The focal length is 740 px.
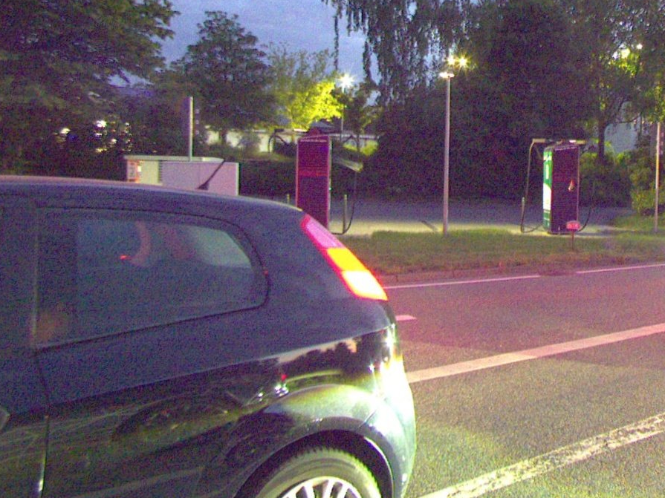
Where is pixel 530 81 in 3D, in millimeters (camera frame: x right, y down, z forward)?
(10718, -8706, 38331)

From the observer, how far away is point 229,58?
4811 cm

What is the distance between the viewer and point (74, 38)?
2254 cm

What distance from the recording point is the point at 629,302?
8968mm

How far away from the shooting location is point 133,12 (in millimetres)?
21382

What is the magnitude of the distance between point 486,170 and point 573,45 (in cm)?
722

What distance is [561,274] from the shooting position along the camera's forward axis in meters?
11.5

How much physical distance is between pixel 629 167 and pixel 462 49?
1157 cm

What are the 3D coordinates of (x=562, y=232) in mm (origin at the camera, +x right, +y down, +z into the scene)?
(5781, -363, 17915)

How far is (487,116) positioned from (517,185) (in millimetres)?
3615

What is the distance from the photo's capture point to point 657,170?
23281 millimetres

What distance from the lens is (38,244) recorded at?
7.51ft

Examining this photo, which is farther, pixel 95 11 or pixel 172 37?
pixel 172 37

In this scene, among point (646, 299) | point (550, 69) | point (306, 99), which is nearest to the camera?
point (646, 299)

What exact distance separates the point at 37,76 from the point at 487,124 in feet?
65.1

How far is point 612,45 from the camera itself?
134 feet

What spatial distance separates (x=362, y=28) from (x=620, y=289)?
26956 mm

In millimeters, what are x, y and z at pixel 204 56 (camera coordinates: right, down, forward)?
(-7642, -11394, 46397)

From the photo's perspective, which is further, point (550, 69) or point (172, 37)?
point (550, 69)

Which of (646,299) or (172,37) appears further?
(172,37)

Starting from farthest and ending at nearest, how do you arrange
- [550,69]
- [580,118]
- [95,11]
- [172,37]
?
1. [580,118]
2. [550,69]
3. [172,37]
4. [95,11]

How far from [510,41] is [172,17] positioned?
1831 cm

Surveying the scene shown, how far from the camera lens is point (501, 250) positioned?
1396cm
